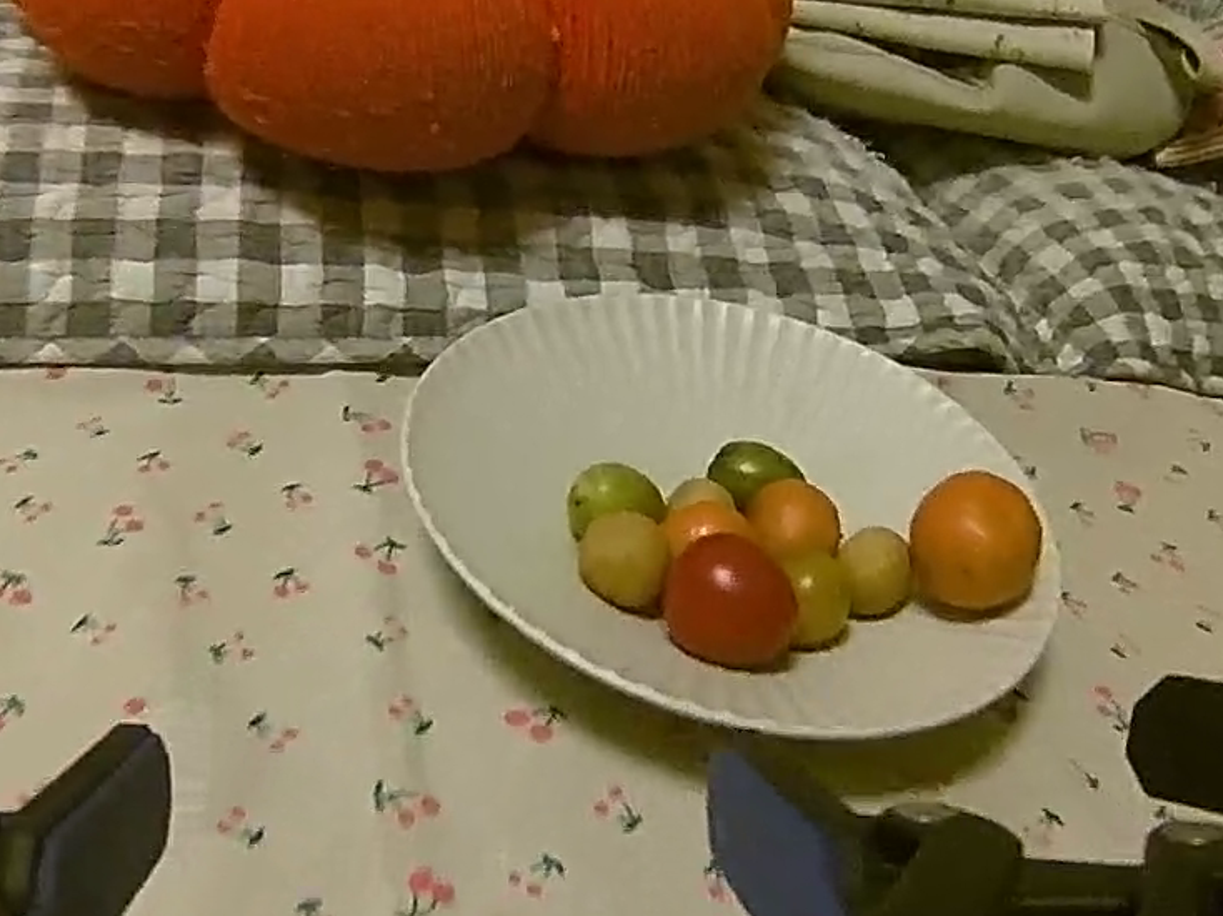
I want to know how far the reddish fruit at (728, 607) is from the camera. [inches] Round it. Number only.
13
